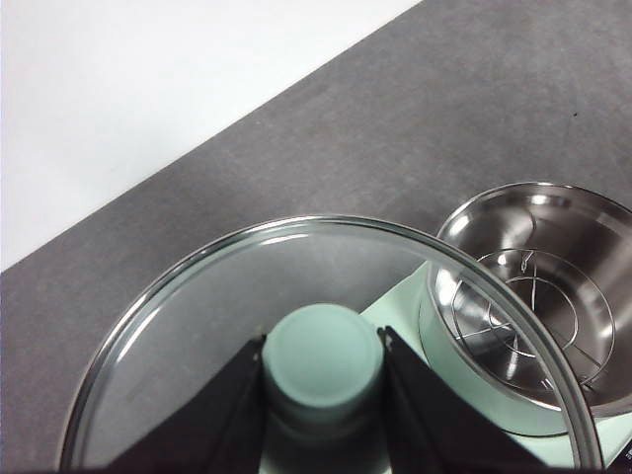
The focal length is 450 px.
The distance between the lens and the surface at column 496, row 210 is 33.2 centimetres.
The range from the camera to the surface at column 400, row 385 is 9.2 centimetres.
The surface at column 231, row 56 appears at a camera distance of 50.3 centimetres.
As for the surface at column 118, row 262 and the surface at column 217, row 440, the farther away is the surface at column 118, row 262.
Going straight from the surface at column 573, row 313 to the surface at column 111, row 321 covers 42.3 centimetres.
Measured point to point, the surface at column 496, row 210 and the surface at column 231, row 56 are 33.9 centimetres apart.
